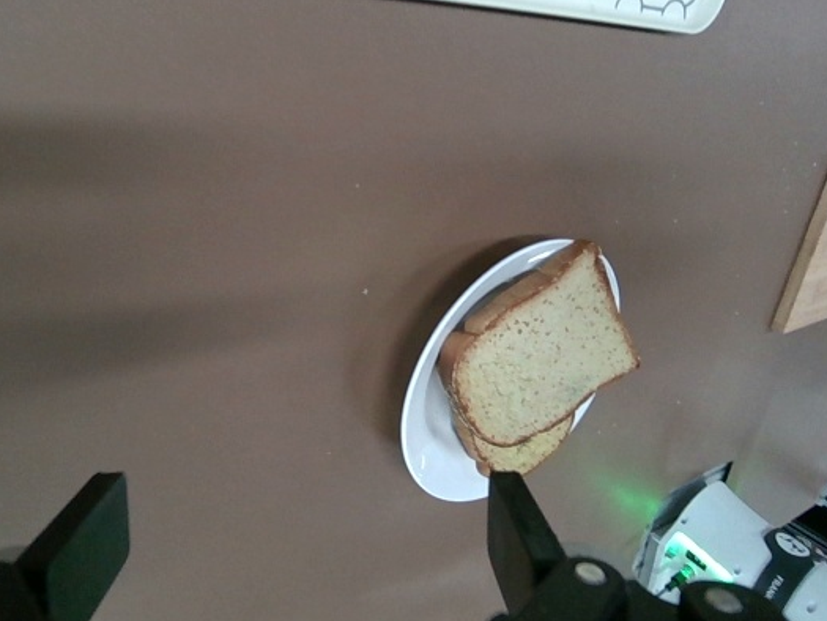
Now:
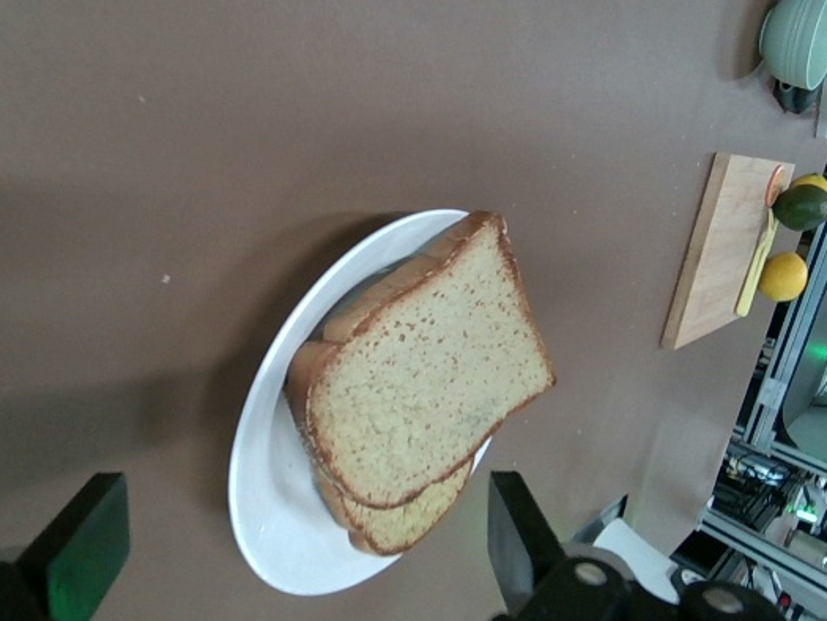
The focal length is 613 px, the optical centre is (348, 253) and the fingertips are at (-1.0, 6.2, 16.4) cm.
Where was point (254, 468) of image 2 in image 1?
[416, 414]
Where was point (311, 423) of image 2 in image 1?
[455, 386]
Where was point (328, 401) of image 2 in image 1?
[467, 372]
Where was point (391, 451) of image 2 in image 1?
[509, 408]
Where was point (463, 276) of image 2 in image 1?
[566, 288]
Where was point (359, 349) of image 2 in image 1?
[489, 338]
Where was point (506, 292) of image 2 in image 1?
[600, 299]
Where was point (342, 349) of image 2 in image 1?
[477, 338]
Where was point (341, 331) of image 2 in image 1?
[477, 326]
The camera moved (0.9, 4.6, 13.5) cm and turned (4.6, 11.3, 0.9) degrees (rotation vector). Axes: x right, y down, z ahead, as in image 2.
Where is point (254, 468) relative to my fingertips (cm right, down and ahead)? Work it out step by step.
In image 1: (416, 414)
Lens distortion: small
Corrected for the turn = (416, 414) rotated by (-4.6, -11.3, -0.9) degrees = (298, 467)
Parallax in x = 298 - 254 = 44 px
Pixels from centre = 298 - 348 = -50 px
Depth = (focal length · move right - pixels from centre · move ahead) / parallax = (613 · 0.9 - (-50) · 13.5) / 44 = (551.7 - (-675)) / 44 = 1226.7 / 44 = 27.9 cm
Right of the camera = (x - centre x) · depth / focal length = (254 - 348) · 27.9 / 613 = -4.3 cm
Down from the camera = (y - centre y) · depth / focal length = (468 - 253) · 27.9 / 613 = 9.8 cm
From the fingertips = (right, down, depth) - fingertips = (-4.3, 9.8, 27.9) - (-1.0, 6.2, 16.4) = (-3.3, 3.6, 11.5) cm
Between the fingers? no
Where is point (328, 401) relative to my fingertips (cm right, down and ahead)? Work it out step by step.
In image 1: (467, 372)
Lens distortion: small
Corrected for the turn = (467, 372) rotated by (-4.6, -11.3, -0.9) degrees = (348, 420)
Parallax in x = 348 - 328 = 20 px
Pixels from centre = 348 - 348 = 0 px
Depth = (focal length · move right - pixels from centre · move ahead) / parallax = (613 · 0.9 - 0 · 13.5) / 20 = (551.7 - 0) / 20 = 551.7 / 20 = 27.6 cm
Right of the camera = (x - centre x) · depth / focal length = (328 - 348) · 27.6 / 613 = -0.9 cm
Down from the camera = (y - centre y) · depth / focal length = (401 - 253) · 27.6 / 613 = 6.7 cm
From the fingertips = (right, down, depth) - fingertips = (-0.9, 6.7, 27.6) - (-1.0, 6.2, 16.4) = (0.1, 0.5, 11.2) cm
Between the fingers? no
